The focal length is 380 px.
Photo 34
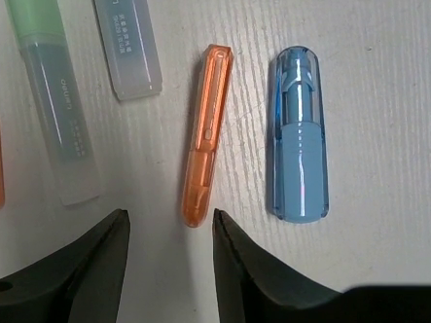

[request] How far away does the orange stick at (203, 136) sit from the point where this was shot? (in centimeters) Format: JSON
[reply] {"result_cm": 17}
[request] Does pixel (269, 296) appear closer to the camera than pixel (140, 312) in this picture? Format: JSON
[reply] {"result": true}
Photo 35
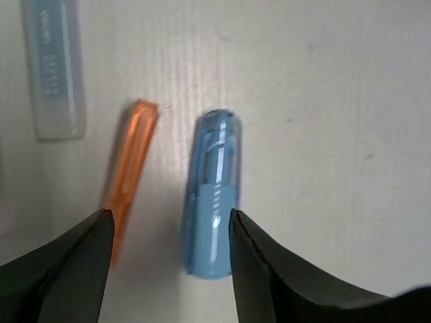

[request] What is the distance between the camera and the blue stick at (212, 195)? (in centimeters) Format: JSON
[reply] {"result_cm": 19}
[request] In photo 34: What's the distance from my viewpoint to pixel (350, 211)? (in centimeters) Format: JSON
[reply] {"result_cm": 20}
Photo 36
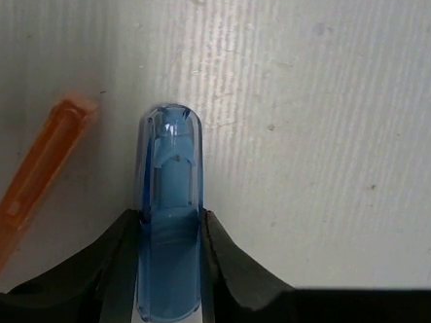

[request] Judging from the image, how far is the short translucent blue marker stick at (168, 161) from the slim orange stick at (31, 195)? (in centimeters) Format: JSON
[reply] {"result_cm": 5}
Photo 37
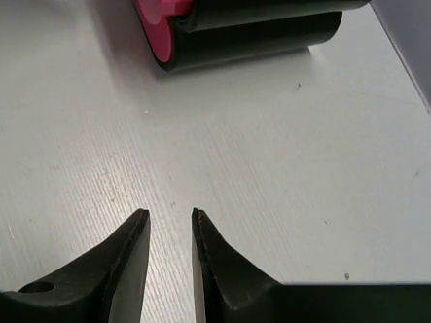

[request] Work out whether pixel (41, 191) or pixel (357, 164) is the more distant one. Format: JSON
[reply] {"result": "pixel (357, 164)"}
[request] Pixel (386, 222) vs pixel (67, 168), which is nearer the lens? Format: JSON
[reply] {"result": "pixel (67, 168)"}
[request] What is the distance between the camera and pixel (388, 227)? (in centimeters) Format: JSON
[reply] {"result_cm": 42}
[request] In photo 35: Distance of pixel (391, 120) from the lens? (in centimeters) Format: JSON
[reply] {"result_cm": 23}
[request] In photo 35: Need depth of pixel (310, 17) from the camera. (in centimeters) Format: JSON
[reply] {"result_cm": 21}
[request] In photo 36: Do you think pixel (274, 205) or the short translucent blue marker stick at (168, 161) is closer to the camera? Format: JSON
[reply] {"result": "short translucent blue marker stick at (168, 161)"}
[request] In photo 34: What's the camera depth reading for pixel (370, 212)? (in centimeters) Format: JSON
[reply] {"result_cm": 21}
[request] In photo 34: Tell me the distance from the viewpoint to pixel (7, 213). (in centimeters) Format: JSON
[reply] {"result_cm": 18}
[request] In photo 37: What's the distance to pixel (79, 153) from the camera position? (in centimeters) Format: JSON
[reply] {"result_cm": 32}
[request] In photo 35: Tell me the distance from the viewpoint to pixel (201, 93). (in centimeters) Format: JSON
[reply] {"result_cm": 20}
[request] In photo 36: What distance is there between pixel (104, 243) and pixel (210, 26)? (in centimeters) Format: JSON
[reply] {"result_cm": 9}
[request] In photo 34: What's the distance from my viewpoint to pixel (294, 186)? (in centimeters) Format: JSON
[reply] {"result_cm": 19}
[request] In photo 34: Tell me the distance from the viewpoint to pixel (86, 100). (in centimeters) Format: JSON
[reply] {"result_cm": 19}
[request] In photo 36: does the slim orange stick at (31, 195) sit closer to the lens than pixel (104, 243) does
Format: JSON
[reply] {"result": false}
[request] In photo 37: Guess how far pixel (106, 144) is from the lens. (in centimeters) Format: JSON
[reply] {"result_cm": 33}
